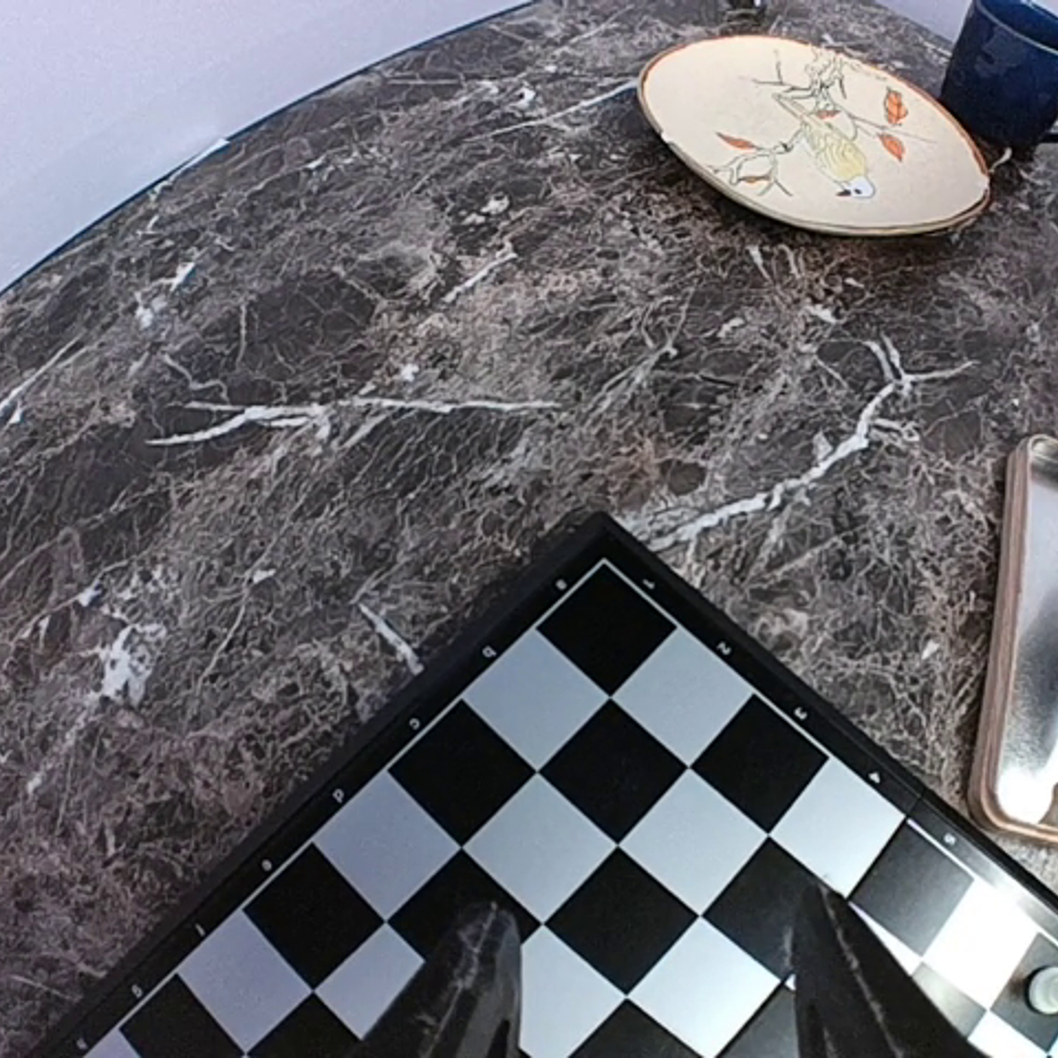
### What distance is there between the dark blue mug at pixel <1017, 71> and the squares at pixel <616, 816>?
Approximately 47.9 cm.

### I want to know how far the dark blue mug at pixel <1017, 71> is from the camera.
Depth: 37.8 cm.

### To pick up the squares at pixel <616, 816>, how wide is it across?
My estimate is 3.0 cm.

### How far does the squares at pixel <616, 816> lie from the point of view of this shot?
Roughly 20.8 cm.

